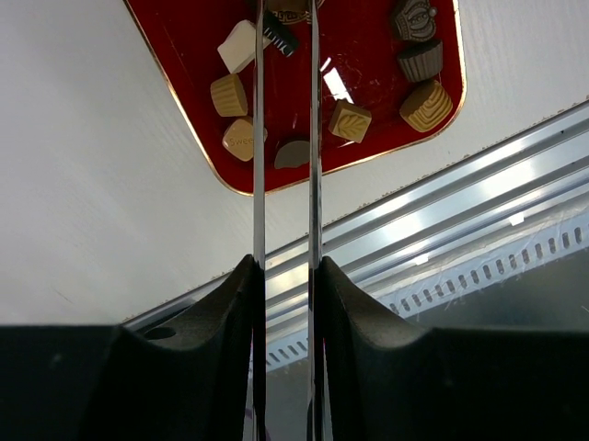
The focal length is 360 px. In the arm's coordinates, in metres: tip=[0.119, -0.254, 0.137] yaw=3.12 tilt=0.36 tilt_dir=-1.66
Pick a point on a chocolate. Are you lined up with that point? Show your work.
Chocolate: pixel (421, 60)
Spot straight below the gripper: (284, 168)
Offset right in the image: about 0.080 m
Offset up in the image: about 0.070 m
Image right, in the arm's axes = (cos(yaw), sin(yaw)) = (cos(3.12), sin(3.12)) = (-1.000, 0.022)
Image up, in the arm's axes = (-sin(yaw), cos(yaw)) = (-0.022, -1.000)
Move = offset right * image right + offset up * image up = 0.080 * (-1.000, 0.022) + 0.070 * (-0.022, -1.000) = (-0.082, -0.068) m
New position = tip + move = (0.119, -0.254) + (-0.082, -0.068) = (0.037, -0.322) m
Distance to move = sqrt((-0.082)^2 + (-0.068)^2) = 0.107 m
Lined up (within 0.02 m)? 0.107 >= 0.02, so no
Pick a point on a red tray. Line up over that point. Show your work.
Red tray: pixel (182, 31)
Spot straight below the gripper: (284, 168)
Offset right in the image: about -0.060 m
Offset up in the image: about 0.084 m
Image right, in the arm's axes = (cos(yaw), sin(yaw)) = (cos(3.12), sin(3.12)) = (-1.000, 0.022)
Image up, in the arm's axes = (-sin(yaw), cos(yaw)) = (-0.022, -1.000)
Move = offset right * image right + offset up * image up = -0.060 * (-1.000, 0.022) + 0.084 * (-0.022, -1.000) = (0.058, -0.085) m
New position = tip + move = (0.119, -0.254) + (0.058, -0.085) = (0.177, -0.339) m
Distance to move = sqrt(0.058^2 + (-0.085)^2) = 0.103 m
Lined up before the move (within 0.02 m)? 0.103 >= 0.02, so no
